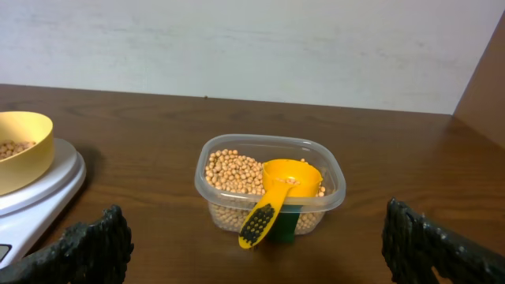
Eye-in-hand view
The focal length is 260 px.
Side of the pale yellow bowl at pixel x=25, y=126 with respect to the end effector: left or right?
left
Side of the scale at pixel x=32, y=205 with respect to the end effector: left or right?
left
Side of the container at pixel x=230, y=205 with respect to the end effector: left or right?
left
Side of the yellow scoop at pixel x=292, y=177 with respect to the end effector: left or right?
right
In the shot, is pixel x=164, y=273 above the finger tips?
no
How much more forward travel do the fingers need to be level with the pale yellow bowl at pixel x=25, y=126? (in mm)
214 mm
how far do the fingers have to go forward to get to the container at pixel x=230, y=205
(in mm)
120 mm
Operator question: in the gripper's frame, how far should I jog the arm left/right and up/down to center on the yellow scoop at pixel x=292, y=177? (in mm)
right: 49 mm and down: 98 mm
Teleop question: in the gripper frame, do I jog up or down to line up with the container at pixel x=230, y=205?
down
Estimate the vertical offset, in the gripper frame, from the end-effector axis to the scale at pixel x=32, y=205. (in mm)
down: 101 mm
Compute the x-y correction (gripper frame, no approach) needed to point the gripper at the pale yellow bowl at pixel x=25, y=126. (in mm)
left: 275 mm and down: 42 mm
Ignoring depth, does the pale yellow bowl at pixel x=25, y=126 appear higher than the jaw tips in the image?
yes
